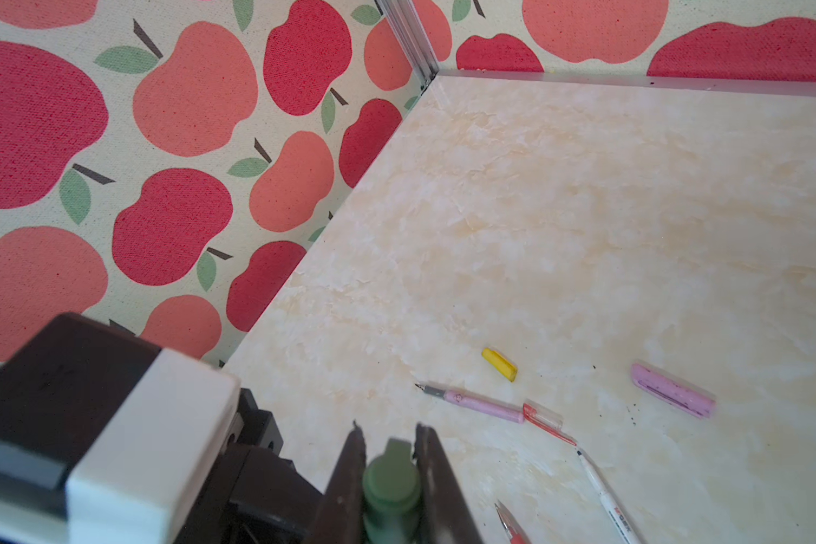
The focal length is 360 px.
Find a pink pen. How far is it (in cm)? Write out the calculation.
Pixel: (476, 403)
Opposite edges: (417, 386), (524, 417)
Size in the image = √((524 - 417)² + (417 - 386)²) = 111 px
Physical size ≈ 11.7 cm
Distance from the camera = focal length × physical size / size in the image = 360 × 11.7 / 111 = 37.9 cm
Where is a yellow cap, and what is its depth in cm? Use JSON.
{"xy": [494, 358], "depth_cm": 39.0}
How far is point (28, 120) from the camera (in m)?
0.425
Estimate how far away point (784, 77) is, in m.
0.405
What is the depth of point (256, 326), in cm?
62.9
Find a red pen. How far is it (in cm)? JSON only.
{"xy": [520, 543], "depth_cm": 30.6}
